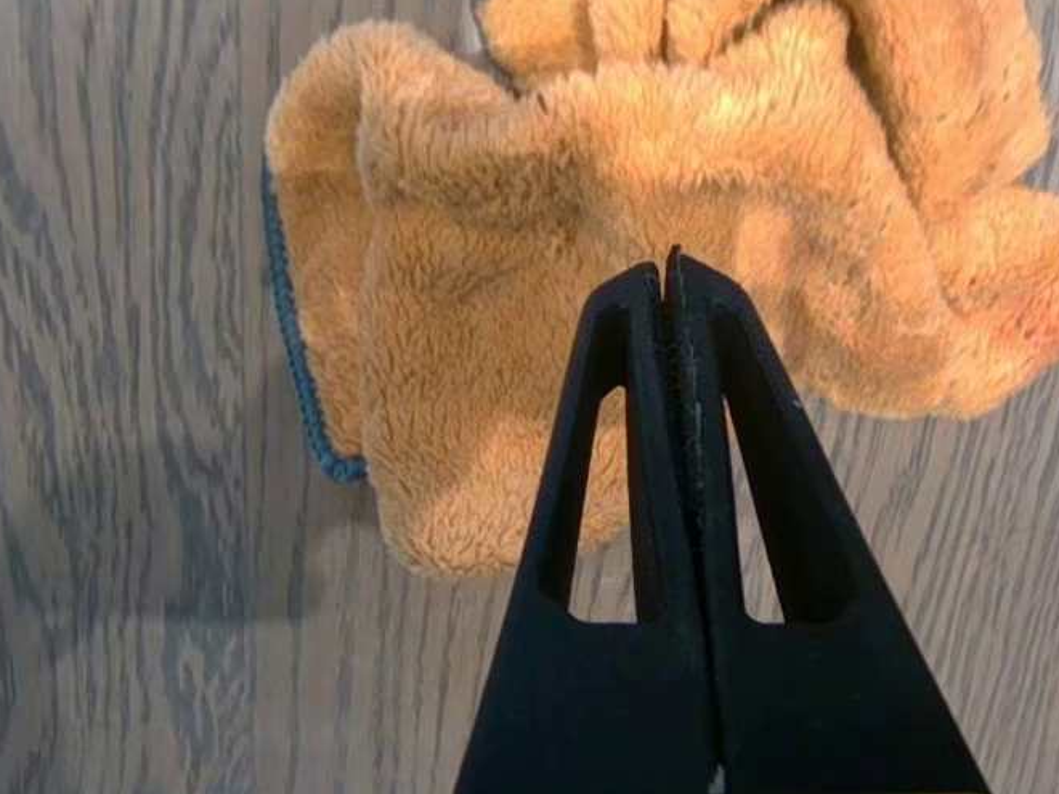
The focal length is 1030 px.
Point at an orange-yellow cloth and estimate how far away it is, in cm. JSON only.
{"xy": [673, 156], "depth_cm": 17.6}
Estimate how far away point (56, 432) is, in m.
0.243
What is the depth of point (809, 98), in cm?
18.3
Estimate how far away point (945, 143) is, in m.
0.197
